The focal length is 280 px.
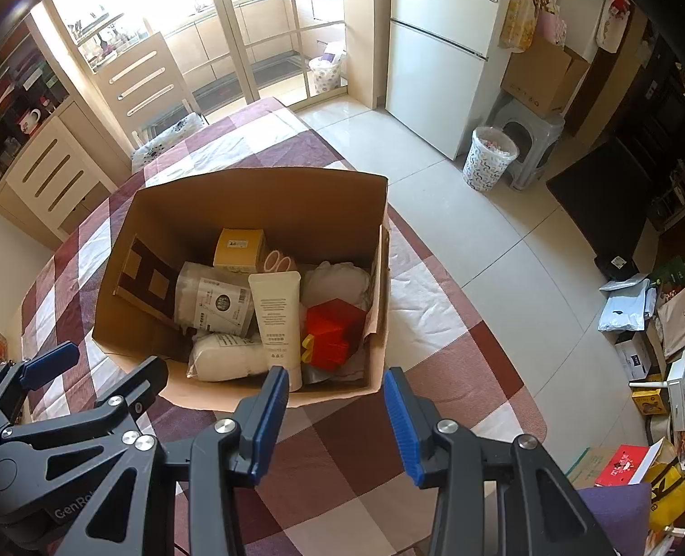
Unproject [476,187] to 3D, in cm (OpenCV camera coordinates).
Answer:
(69.2, -47.5, 126.7)

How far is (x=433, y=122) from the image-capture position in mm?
1262

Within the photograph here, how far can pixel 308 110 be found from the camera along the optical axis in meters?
1.580

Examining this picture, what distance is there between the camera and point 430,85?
109.0cm

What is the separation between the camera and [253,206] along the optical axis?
0.754ft

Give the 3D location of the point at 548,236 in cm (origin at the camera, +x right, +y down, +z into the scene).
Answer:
(108.9, -24.2, 117.3)

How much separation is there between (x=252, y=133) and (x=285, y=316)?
0.395 metres

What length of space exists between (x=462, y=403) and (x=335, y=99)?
1.925 metres

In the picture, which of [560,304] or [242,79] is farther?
[242,79]

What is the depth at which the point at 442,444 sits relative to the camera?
0.070 meters

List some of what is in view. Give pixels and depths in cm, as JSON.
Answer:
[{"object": "patterned bin", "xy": [490, 158], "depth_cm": 106.1}, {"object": "open cardboard box", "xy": [259, 190], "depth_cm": 21.0}, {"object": "white tube", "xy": [276, 316], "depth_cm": 22.0}, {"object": "yellow carton", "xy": [241, 249], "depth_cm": 25.8}]

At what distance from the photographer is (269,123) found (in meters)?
0.456

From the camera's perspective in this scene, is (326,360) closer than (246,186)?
No

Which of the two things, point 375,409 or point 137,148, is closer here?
point 375,409

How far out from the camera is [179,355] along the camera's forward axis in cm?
27.5

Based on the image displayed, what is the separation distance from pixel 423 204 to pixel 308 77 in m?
1.194

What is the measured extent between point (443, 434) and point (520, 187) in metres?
1.623

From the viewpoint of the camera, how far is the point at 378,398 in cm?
28.0
